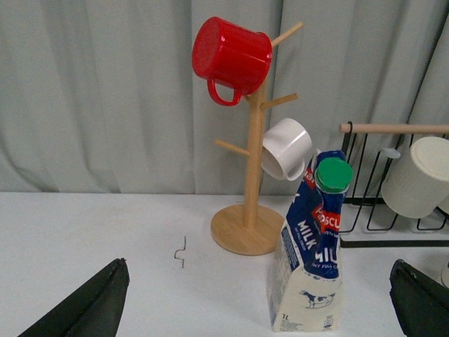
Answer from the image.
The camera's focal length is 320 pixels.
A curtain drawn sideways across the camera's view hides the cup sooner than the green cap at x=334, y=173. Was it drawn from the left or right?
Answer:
left
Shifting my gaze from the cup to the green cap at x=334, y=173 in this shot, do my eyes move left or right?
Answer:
right
